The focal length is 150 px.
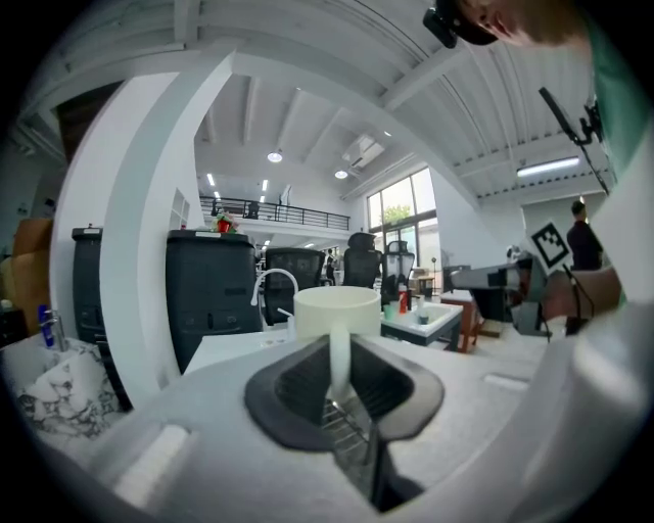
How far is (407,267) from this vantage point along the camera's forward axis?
191.3 cm

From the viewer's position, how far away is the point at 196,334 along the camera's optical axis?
2.172 feet

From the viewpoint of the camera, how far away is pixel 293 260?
1253 mm

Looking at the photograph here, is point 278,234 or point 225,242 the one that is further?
point 278,234

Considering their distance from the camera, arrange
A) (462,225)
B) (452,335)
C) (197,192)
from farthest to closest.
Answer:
(462,225)
(197,192)
(452,335)

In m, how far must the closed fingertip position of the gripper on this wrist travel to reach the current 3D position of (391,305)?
1.14

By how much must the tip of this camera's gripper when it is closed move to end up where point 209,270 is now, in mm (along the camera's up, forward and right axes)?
(-11, 649, -719)

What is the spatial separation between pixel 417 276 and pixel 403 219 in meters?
2.37

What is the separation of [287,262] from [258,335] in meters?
0.62

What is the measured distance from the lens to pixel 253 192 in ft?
18.39

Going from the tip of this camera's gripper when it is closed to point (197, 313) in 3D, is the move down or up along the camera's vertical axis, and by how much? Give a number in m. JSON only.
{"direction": "down", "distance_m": 0.256}

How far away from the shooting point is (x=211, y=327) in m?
0.72

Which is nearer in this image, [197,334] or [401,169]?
[197,334]

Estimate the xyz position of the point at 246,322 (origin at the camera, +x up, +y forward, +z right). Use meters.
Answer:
(-0.396, 0.852, -0.533)

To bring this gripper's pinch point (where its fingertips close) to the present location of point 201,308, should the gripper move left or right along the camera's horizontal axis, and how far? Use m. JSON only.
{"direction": "left", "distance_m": 0.755}

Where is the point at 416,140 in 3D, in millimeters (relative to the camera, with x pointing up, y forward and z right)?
(1553, 1567, 1099)

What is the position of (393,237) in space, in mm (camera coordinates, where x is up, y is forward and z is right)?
(882, 5992, 2514)

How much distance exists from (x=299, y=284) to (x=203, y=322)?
80.0 centimetres

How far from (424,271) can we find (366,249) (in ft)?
13.27

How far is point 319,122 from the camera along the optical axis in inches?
167.99

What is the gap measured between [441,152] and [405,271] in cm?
204.3

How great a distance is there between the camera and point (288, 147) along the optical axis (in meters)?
5.31

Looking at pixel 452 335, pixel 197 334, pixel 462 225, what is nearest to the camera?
pixel 197 334

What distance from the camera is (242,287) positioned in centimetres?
86.7

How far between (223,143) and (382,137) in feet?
20.12

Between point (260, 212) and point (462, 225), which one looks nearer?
point (462, 225)

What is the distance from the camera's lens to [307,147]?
541.5cm
